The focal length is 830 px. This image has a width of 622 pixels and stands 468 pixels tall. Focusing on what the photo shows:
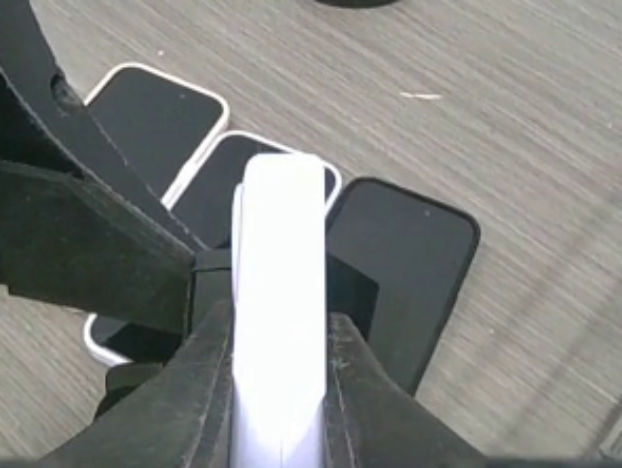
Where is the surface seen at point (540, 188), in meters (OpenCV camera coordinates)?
(0.126, -0.025, 0.456)

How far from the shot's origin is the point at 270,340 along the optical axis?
10.5 centimetres

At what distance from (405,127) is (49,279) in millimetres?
310

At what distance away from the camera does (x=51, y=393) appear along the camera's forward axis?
0.368 meters

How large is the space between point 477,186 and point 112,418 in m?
0.381

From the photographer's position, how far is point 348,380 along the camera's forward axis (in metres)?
0.106

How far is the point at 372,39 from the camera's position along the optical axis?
0.515 meters

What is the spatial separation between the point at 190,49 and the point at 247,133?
0.277 ft

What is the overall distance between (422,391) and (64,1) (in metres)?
0.330

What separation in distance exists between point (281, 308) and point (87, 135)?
0.081 m

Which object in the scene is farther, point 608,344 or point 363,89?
point 363,89

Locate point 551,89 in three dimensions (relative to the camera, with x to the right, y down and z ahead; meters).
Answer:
(0.145, -0.087, 0.500)

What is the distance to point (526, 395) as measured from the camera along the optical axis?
15.16 inches

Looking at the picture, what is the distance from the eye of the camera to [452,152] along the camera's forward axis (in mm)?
466

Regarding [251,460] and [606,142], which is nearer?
[251,460]

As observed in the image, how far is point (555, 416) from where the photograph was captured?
38.0 cm

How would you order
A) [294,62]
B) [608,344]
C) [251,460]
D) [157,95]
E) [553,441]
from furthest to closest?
[294,62]
[157,95]
[608,344]
[553,441]
[251,460]

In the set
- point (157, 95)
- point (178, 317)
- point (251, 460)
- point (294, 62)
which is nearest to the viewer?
point (251, 460)

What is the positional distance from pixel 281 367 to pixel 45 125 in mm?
81

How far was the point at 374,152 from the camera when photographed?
0.462m

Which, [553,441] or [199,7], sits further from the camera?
[199,7]

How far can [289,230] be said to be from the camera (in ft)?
0.371

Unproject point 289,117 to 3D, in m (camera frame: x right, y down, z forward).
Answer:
(-0.012, -0.067, 0.473)
